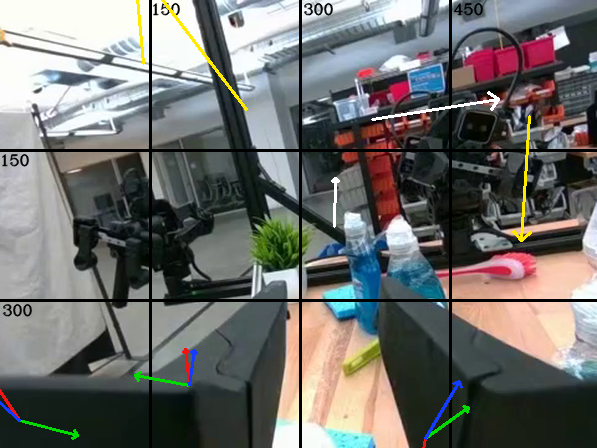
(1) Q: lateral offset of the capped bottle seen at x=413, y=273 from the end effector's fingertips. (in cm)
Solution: Looks like 11.8 cm to the right.
